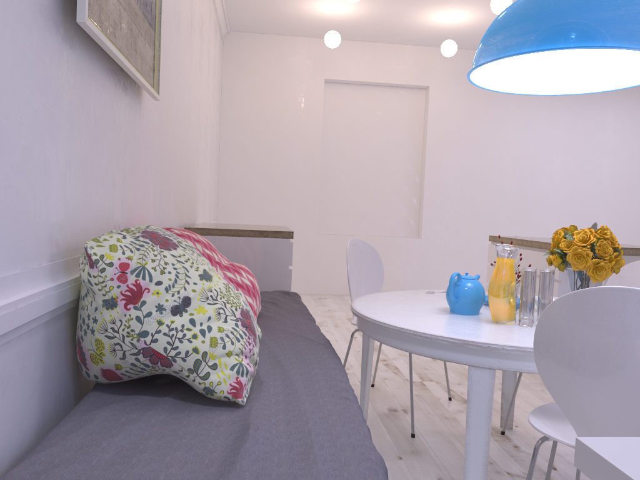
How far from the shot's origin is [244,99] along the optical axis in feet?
20.5

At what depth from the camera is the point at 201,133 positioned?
4415 millimetres

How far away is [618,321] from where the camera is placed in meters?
1.21

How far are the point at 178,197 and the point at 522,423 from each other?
88.3 inches

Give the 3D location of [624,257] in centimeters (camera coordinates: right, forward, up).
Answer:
(181, 330, -11)

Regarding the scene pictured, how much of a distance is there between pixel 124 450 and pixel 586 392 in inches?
40.3

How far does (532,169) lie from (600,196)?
94cm

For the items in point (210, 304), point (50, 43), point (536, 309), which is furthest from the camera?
point (536, 309)

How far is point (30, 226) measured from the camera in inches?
47.4

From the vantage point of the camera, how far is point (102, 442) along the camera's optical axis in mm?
1135

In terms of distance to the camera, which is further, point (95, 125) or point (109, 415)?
point (95, 125)

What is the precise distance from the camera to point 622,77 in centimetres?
177

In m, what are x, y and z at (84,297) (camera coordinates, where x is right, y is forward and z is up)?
(-0.59, 1.39, -0.15)

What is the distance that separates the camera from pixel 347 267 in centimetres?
266

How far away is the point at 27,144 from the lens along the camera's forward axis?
3.83ft

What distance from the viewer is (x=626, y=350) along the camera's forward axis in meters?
1.20

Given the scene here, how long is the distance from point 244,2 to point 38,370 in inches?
189

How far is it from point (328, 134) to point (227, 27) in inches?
63.4

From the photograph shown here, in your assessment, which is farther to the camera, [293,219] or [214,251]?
[293,219]

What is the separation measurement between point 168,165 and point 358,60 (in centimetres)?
400

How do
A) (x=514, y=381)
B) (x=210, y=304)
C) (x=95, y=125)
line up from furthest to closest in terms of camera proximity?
1. (x=514, y=381)
2. (x=95, y=125)
3. (x=210, y=304)

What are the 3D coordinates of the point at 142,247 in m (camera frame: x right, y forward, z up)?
(-0.46, 1.43, -0.02)

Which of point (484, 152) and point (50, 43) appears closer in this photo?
point (50, 43)
